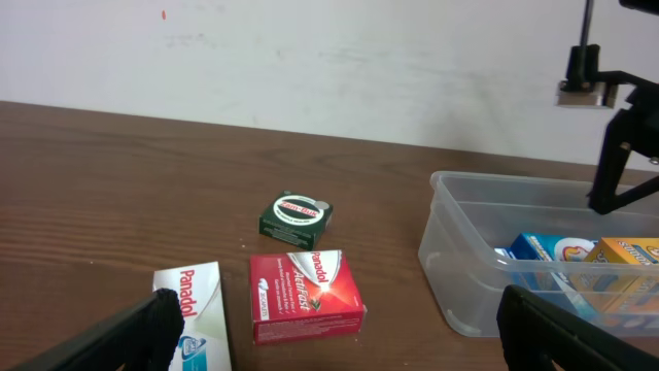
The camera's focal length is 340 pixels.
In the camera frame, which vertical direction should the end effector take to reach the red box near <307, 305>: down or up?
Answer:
down
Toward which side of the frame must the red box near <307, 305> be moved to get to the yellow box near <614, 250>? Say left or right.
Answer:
right
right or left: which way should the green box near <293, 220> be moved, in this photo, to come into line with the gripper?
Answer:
right
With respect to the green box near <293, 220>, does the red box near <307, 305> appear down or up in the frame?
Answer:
down
